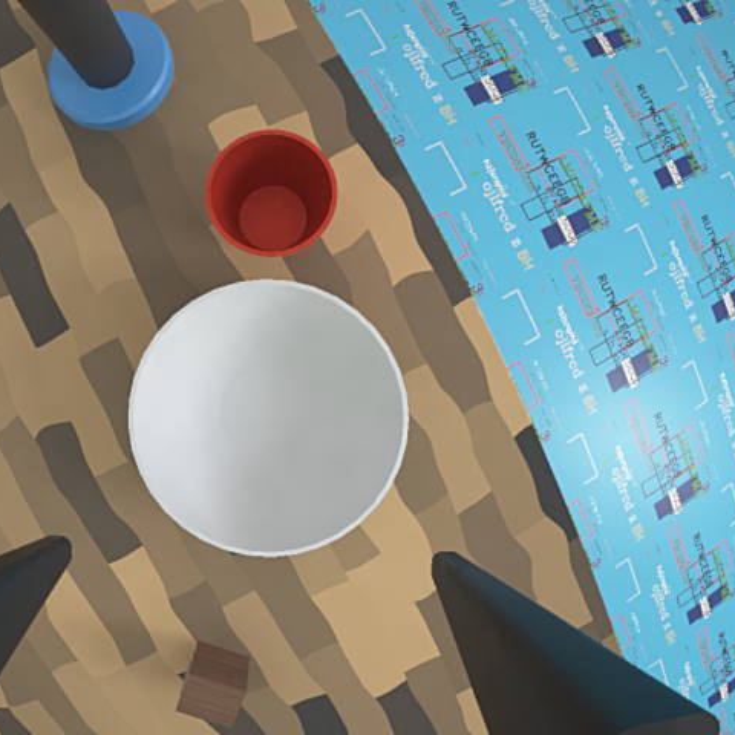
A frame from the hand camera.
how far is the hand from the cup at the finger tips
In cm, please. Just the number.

30.8

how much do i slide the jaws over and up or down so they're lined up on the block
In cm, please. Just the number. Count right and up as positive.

(-4.3, -18.8)

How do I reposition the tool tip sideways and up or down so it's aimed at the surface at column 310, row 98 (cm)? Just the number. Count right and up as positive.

(+2.2, +20.9)

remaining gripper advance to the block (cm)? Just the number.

21.3

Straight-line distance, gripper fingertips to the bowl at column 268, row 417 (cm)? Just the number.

26.9

